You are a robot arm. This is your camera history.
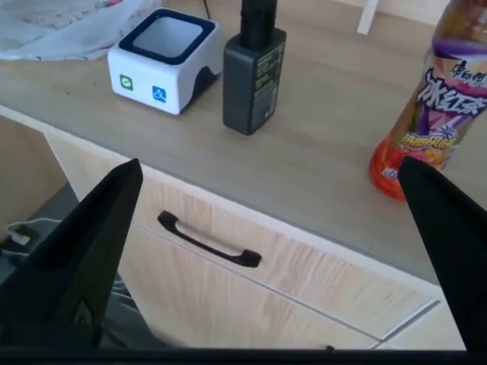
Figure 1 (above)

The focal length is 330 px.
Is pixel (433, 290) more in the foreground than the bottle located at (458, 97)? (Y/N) N.
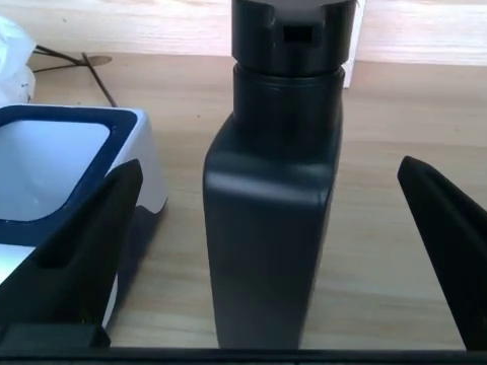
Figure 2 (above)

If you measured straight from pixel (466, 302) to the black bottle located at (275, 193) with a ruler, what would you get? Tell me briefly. 5.7 cm
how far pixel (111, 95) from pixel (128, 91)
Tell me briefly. ~2.3 cm
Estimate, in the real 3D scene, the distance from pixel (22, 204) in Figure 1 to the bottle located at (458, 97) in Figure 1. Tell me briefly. My estimate is 151.3 cm.
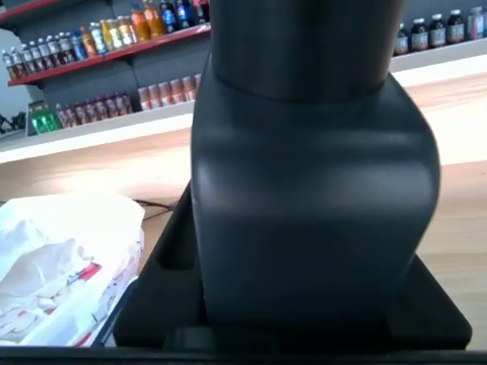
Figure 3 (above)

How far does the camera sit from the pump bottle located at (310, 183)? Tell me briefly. I'd say 5.1 cm.
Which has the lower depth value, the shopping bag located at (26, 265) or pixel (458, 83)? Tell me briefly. Going with pixel (458, 83).
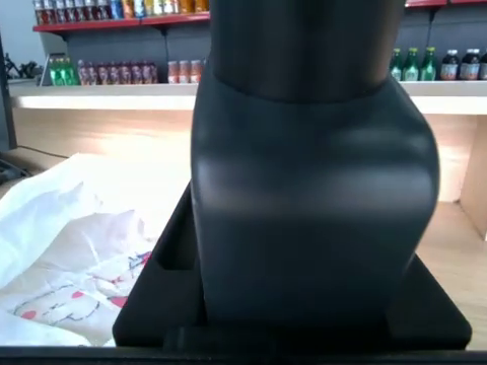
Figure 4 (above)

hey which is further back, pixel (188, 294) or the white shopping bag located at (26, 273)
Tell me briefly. The white shopping bag located at (26, 273) is further away.
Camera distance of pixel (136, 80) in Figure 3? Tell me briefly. Looks like 213.5 cm.
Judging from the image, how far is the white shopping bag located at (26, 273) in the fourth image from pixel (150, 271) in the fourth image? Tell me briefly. About 37.4 cm, straight-line.
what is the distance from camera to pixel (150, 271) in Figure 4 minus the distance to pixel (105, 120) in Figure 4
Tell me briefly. Estimated -54.4 cm.
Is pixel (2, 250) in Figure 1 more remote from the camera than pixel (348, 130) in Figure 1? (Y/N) Y.
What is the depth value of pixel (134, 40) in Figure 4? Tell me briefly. Maybe 200.8 cm.
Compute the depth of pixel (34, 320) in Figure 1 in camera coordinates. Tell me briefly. Pixel (34, 320) in Figure 1 sits about 6.5 cm away.
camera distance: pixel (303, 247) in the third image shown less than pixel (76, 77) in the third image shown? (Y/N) Y.
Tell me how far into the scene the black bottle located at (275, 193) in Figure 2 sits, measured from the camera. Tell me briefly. Estimated at 8.8 cm.
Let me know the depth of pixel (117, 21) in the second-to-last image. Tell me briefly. About 189.2 cm.
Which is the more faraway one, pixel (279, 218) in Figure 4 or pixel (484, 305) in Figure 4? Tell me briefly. It would be pixel (484, 305) in Figure 4.
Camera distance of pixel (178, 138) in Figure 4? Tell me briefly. The camera is 59.8 cm from pixel (178, 138) in Figure 4.
